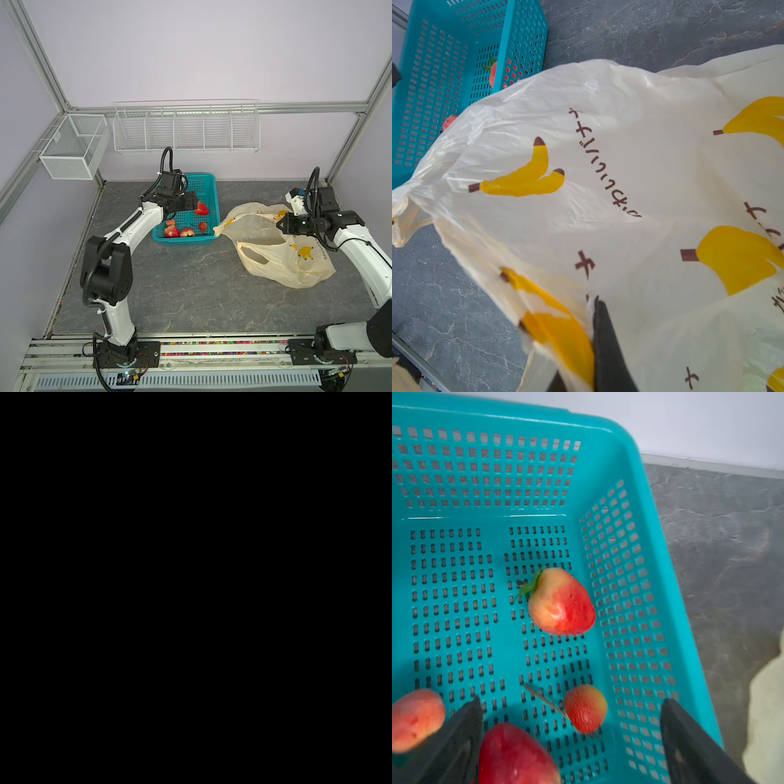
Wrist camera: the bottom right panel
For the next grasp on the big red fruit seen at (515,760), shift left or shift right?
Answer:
Left!
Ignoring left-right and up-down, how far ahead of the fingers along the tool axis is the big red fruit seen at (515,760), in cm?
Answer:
About 5cm.
